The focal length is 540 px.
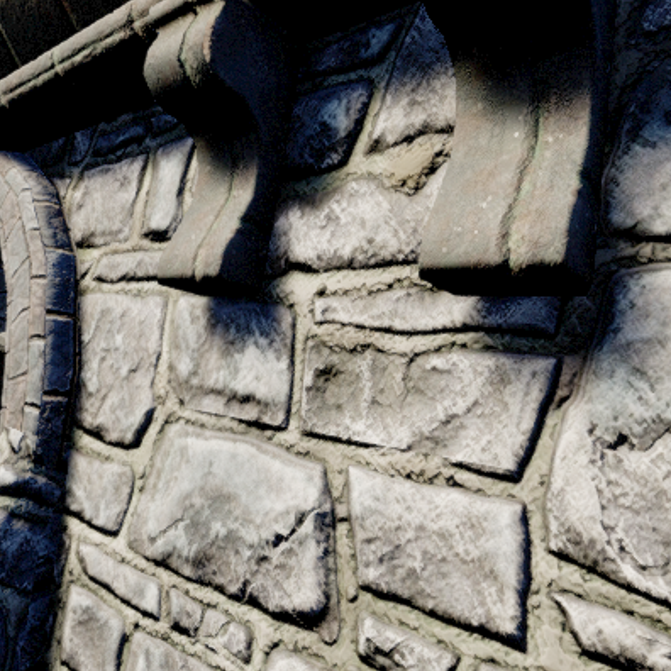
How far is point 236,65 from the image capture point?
1.60 m

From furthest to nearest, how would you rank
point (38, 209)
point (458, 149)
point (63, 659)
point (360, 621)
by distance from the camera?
point (38, 209)
point (63, 659)
point (360, 621)
point (458, 149)

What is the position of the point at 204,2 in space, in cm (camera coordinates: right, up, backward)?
(-36, 94, -157)

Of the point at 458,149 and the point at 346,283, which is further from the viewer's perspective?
the point at 346,283

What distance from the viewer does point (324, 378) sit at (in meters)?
1.46

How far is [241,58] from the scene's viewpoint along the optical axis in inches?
63.3

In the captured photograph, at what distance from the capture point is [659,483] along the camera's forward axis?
0.88 meters

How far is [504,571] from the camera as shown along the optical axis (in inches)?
41.3

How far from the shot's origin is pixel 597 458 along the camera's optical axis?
960 millimetres

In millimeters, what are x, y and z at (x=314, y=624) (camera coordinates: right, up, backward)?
(-42, -697, -1349)

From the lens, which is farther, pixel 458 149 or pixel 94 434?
pixel 94 434

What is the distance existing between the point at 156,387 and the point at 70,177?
56.5 inches

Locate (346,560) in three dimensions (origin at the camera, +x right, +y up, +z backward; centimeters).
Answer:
(3, -53, -132)

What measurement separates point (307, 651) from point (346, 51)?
5.41 ft

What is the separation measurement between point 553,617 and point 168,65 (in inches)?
67.7

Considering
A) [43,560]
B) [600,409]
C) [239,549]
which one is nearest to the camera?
[600,409]

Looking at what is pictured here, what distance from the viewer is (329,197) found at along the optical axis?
5.16 ft

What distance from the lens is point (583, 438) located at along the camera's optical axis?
983mm

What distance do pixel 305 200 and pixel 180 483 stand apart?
97 centimetres

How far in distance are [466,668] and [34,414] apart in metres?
1.90

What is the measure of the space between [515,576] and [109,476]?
1.57 metres

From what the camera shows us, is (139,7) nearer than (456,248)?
No

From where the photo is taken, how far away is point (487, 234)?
101 centimetres
